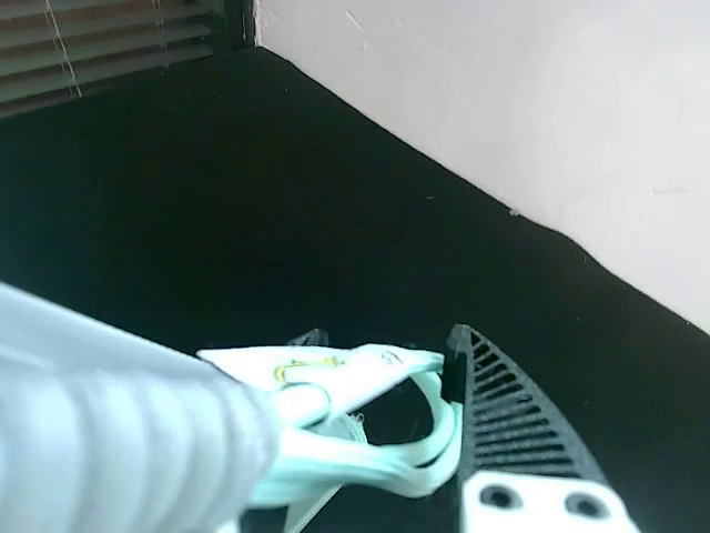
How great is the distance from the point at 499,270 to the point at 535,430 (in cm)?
29.8

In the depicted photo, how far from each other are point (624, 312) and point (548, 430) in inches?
11.99

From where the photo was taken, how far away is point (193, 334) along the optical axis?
0.343 m

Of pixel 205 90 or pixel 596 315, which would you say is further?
pixel 205 90

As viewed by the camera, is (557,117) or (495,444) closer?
(495,444)

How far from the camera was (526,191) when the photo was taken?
1.351ft

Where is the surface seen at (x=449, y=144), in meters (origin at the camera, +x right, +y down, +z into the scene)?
(0.087, -0.103, 0.446)

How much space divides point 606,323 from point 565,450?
29.4 centimetres

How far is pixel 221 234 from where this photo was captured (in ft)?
1.339

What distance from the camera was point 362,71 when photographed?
1.584 feet

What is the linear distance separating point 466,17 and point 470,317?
217 mm

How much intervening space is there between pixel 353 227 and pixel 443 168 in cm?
11.5

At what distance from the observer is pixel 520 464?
0.087 meters

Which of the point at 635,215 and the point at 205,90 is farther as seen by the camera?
the point at 205,90

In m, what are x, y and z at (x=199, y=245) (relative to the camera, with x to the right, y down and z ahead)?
(-0.121, -0.012, 0.398)

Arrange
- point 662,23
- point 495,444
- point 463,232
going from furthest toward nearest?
1. point 463,232
2. point 662,23
3. point 495,444

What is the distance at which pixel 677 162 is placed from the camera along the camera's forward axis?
0.313m

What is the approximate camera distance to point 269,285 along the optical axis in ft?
1.225

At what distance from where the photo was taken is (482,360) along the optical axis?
11.7 cm

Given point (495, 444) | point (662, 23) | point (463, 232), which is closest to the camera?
point (495, 444)

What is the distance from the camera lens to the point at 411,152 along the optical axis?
483mm

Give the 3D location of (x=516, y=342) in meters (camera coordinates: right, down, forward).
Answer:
(0.110, 0.055, 0.337)
